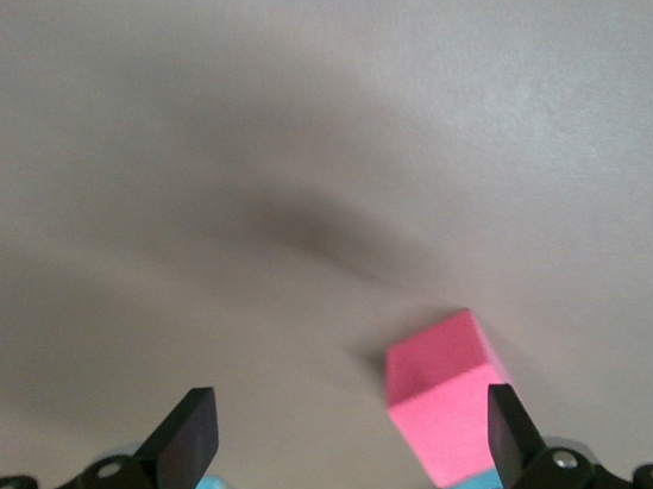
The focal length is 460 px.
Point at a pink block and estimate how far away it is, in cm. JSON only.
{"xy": [440, 370], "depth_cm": 23.6}
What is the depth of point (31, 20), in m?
0.242
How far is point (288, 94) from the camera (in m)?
0.250
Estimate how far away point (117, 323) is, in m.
0.288
